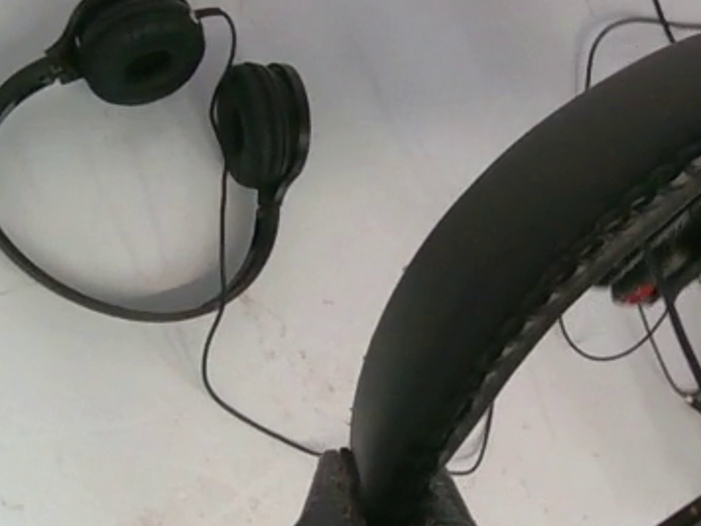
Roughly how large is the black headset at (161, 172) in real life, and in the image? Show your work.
Physical span ≈ 15.7 cm
Edge pixels: (31, 64), (267, 260)
Span in the image = √((267 - 31)² + (260 - 64)²) = 307 px
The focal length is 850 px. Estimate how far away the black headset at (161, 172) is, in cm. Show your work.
Depth = focal length · physical span / span in the image = 850 · 15.7 / 307 = 43.5 cm
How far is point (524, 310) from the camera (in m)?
0.10
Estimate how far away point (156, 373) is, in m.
0.48
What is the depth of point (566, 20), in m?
0.65
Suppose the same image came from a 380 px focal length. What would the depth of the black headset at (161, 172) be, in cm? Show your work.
Depth = focal length · physical span / span in the image = 380 · 15.7 / 307 = 19.4 cm
